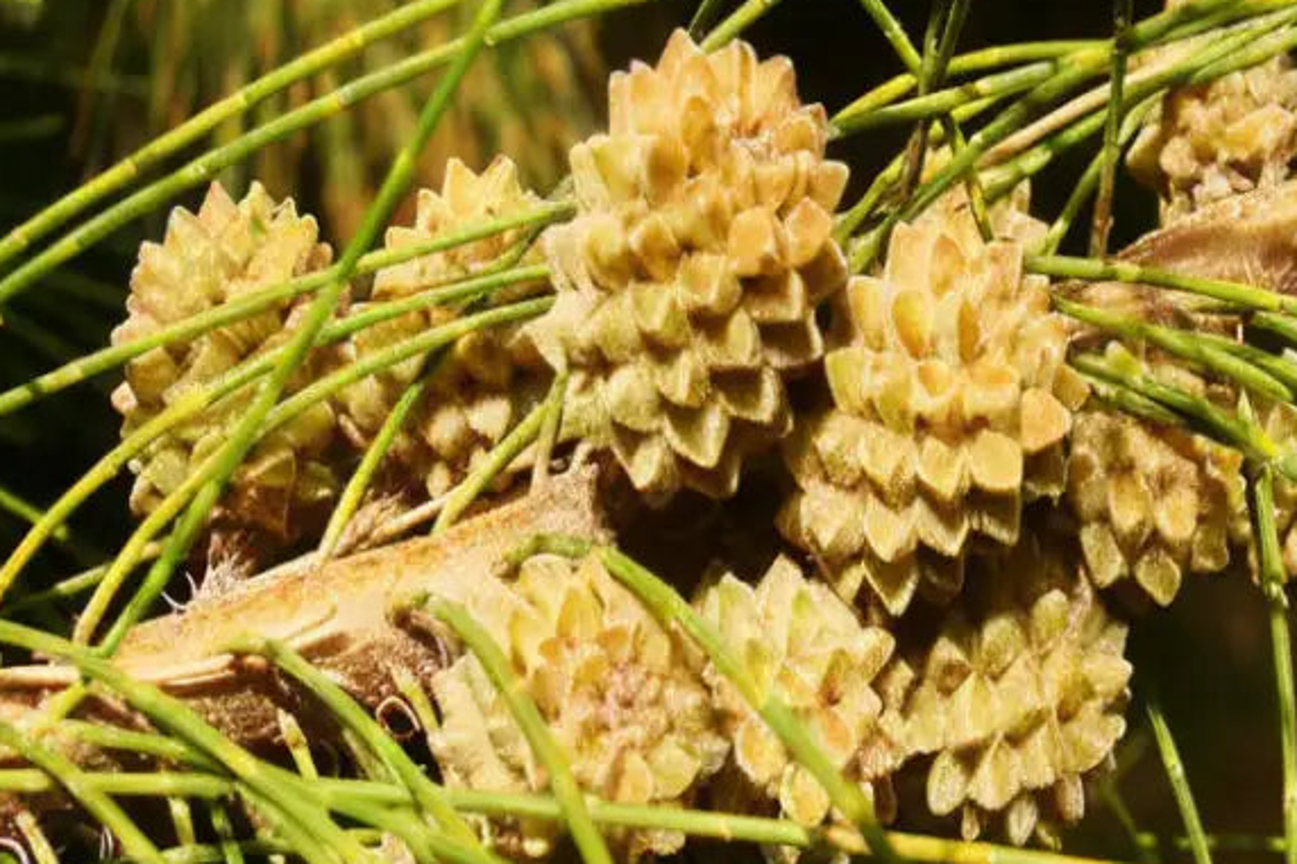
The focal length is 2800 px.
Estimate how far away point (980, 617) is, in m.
0.114
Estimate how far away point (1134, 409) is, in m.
0.116
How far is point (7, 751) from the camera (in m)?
0.114
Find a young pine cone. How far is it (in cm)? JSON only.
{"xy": [692, 264], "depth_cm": 10.5}
